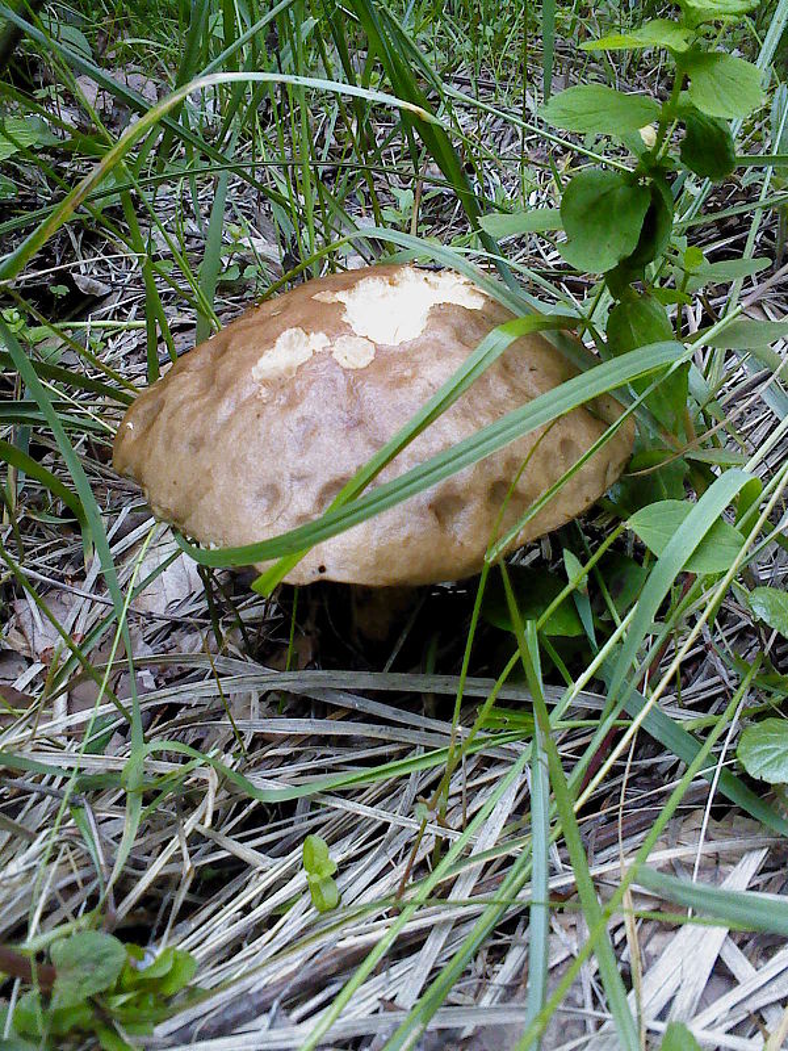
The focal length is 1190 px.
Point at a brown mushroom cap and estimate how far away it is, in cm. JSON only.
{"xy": [343, 407], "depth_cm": 31.2}
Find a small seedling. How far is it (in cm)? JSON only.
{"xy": [319, 874], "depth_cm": 29.8}
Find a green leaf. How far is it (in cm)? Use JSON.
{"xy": [640, 334], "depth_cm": 34.0}
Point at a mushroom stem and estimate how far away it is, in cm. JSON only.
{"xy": [378, 610], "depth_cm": 37.4}
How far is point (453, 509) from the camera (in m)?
0.30
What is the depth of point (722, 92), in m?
0.30
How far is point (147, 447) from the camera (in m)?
0.34
